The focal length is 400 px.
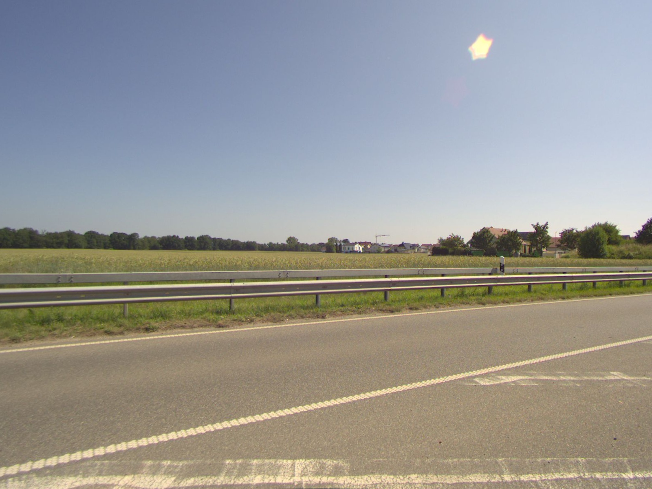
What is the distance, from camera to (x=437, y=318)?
26.7 feet

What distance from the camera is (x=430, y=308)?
9344 millimetres

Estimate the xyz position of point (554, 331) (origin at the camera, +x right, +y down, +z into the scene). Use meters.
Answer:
(4.14, 1.51, 7.24)

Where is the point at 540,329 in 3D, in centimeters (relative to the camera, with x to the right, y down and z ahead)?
(396, 151, 738)

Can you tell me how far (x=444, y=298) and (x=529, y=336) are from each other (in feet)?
12.7

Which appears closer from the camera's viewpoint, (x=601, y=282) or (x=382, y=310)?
(x=382, y=310)

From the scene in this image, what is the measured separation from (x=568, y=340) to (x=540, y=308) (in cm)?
346

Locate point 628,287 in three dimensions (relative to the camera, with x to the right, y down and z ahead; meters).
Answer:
(11.17, 1.52, 14.79)

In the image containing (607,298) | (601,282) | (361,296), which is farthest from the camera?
(601,282)

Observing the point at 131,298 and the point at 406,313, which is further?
the point at 406,313

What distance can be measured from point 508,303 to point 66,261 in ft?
48.8

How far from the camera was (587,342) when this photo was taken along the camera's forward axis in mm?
6382

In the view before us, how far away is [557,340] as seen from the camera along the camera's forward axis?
6.46 metres

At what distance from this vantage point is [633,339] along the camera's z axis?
669 cm

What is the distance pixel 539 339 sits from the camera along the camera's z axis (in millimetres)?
6566

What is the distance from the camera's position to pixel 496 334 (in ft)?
22.7

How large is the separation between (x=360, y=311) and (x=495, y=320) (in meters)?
2.74

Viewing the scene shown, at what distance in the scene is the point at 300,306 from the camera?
8825 mm

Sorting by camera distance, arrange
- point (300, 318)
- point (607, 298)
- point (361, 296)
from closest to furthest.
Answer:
point (300, 318) → point (361, 296) → point (607, 298)

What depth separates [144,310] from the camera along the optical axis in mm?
8210

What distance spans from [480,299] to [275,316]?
19.5 feet

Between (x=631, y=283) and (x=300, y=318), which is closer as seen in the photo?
(x=300, y=318)

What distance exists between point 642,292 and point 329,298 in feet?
38.0
